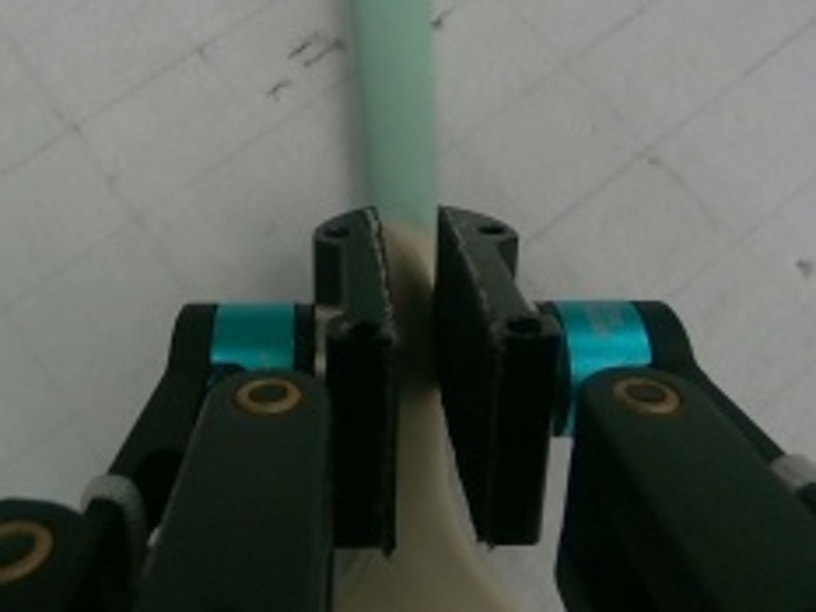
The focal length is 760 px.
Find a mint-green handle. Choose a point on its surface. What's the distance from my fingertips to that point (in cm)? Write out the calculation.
Where the fingertips would meet: pixel (390, 291), depth ≈ 11.2 cm
Mint-green handle: pixel (393, 22), depth ≈ 12.9 cm
Forward = object depth - fingertip depth = 12.9 - 11.2 = 1.7 cm
Right of the fingertips ≈ 0.2 cm
Down from the fingertips ≈ -4.5 cm
Distance = √(forward² + right² + down²) = √(1.7² + 0.2² + (-4.5)²) = 4.8 cm
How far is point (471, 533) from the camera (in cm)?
8.8
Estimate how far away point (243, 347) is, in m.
0.078
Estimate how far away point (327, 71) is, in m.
0.126
